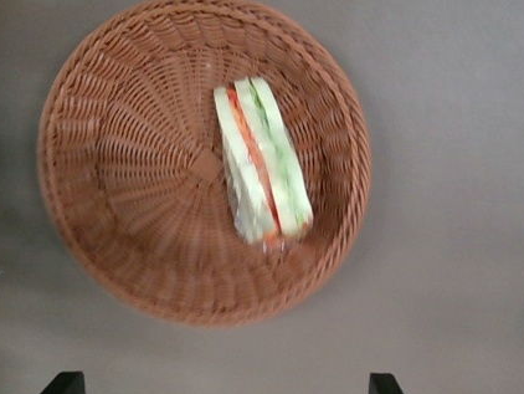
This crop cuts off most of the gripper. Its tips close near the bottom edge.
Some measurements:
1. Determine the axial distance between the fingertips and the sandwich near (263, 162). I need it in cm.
Around 22.6 centimetres
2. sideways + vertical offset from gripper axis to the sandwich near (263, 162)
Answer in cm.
Right: 1.1 centimetres / up: 6.5 centimetres
